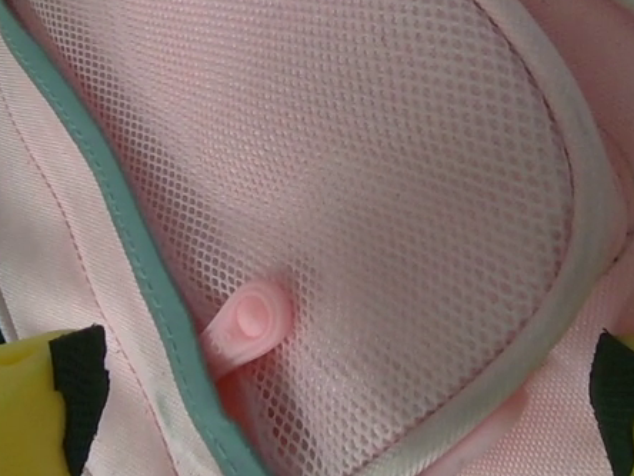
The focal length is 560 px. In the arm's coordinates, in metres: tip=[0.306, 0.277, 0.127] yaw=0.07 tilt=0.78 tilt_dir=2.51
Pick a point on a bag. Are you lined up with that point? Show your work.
Bag: at (244, 55)
Where the gripper would land if lowered straight down: (370, 349)
Offset right in the image ≈ -0.030 m
Offset up in the image ≈ 0.054 m
Image right, in the arm's axes = (cos(yaw), sin(yaw)) = (cos(0.07), sin(0.07)) = (0.998, 0.070)
Image up, in the arm's axes = (-sin(yaw), cos(yaw)) = (-0.070, 0.998)
Move = offset right · image right + offset up · image up = -0.030 · (0.998, 0.070) + 0.054 · (-0.070, 0.998) = (-0.034, 0.052) m
Goal = tip + move = (0.306, 0.277) + (-0.034, 0.052) = (0.272, 0.329) m
Length of the move = √((-0.034)² + 0.052²) = 0.062 m
Lined up (within 0.02 m)? 0.062 ≥ 0.02, so no
